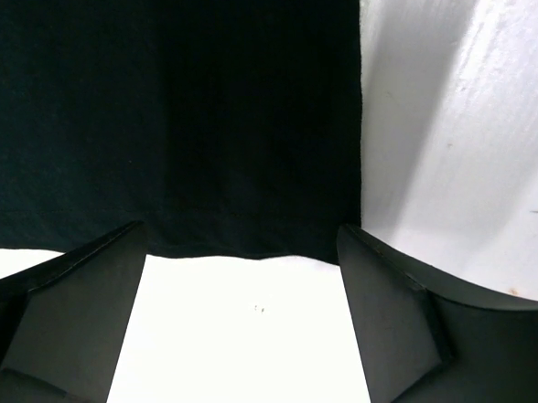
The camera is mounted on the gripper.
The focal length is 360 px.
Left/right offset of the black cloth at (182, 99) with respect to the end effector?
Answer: 0.9 in left.
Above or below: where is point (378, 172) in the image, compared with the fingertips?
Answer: Above.
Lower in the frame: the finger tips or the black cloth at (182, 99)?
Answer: The finger tips.
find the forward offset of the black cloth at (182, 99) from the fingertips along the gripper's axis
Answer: 1.1 in.
